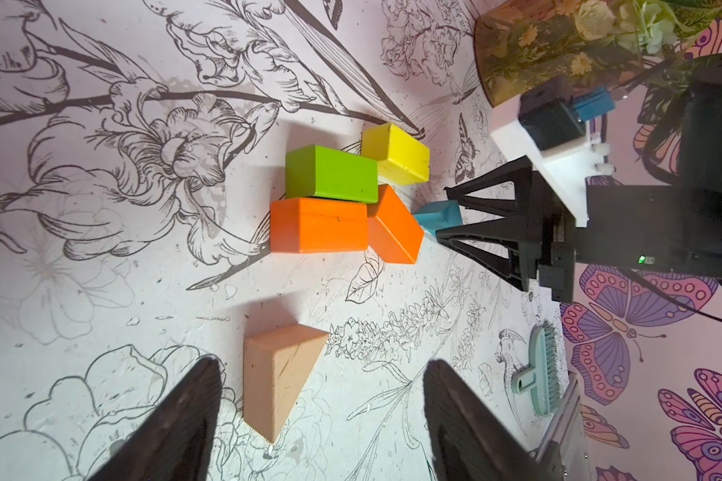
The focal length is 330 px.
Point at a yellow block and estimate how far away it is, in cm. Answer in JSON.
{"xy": [397, 153], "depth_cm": 25.8}
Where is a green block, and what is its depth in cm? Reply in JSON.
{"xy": [332, 172], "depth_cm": 20.5}
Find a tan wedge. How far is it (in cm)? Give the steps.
Pixel: (279, 376)
Opposite edges: (243, 359), (302, 389)
Apparent span = sqrt((302 - 243)^2 + (389 - 359)^2) = 66 px
Real span: about 3.6 cm
Depth = focal length * real span / apparent span = 330 * 3.6 / 66 = 18.0 cm
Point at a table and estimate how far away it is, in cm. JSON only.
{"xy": [26, 311], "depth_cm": 12.5}
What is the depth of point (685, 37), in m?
0.377
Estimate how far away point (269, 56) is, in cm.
21.8
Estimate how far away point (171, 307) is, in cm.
16.1
